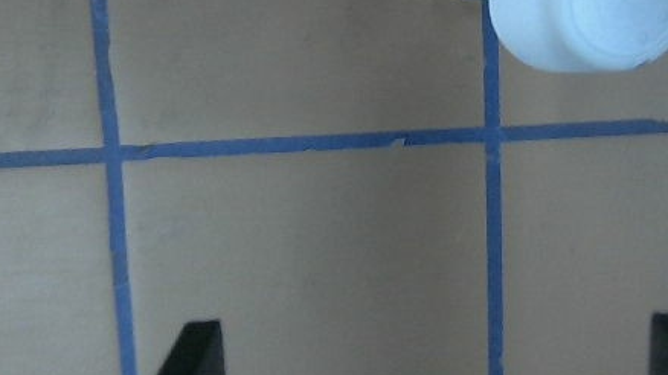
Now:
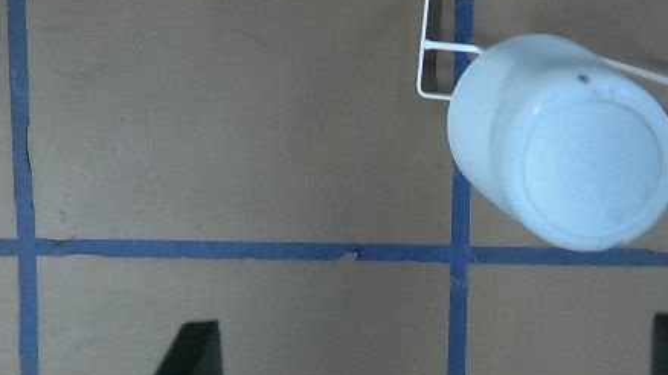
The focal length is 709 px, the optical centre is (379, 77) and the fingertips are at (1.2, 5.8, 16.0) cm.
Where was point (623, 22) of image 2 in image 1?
out of view
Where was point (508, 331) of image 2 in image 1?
[537, 198]
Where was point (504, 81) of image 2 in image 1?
out of view
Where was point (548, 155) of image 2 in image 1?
out of view
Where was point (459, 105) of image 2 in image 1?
out of view
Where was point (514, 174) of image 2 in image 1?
[564, 12]
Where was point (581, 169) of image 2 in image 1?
[615, 3]
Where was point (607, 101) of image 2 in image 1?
out of view
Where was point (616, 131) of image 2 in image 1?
out of view
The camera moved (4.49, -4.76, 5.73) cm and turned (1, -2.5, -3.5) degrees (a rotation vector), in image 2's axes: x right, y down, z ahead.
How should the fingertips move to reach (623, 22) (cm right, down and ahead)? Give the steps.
Same point in image 1: out of view, so can't triangulate
Depth by eye ≈ 37.7 cm
Right of the camera = (x - centre x) × depth / focal length = (623 - 379) × 37.7 / 709 = 13.0 cm
Down from the camera = (y - centre y) × depth / focal length = (22 - 77) × 37.7 / 709 = -2.9 cm
Offset = (right, down, depth) - fingertips = (13.0, -2.9, 37.7) - (1.2, 5.8, 16.0) = (11.8, -8.7, 21.7) cm
Is that point where the fingertips would close? no
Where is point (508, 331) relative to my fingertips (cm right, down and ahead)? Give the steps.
Same point in image 1: (537, 198)
Lens distortion: small
Corrected for the turn = (537, 198) rotated by (-1, 2.5, 3.5) degrees = (562, 223)
Disparity in y = 223 - 331 = -108 px
Pixels from centre = 223 - 77 = 146 px
Depth = (focal length × move down - pixels from centre × move ahead) / disparity = (709 × (-4.76) - 146 × 5.73) / (-108) = (-3374.84 - 836.58) / (-108) = -4211.42 / (-108) = 39.0 cm
Right of the camera = (x - centre x) × depth / focal length = (508 - 379) × 39.0 / 709 = 7.1 cm
Down from the camera = (y - centre y) × depth / focal length = (331 - 77) × 39.0 / 709 = 14.0 cm
Offset = (right, down, depth) - fingertips = (7.1, 14.0, 39.0) - (1.2, 5.8, 16.0) = (5.9, 8.2, 23.0) cm
Is that point where the fingertips would close? no
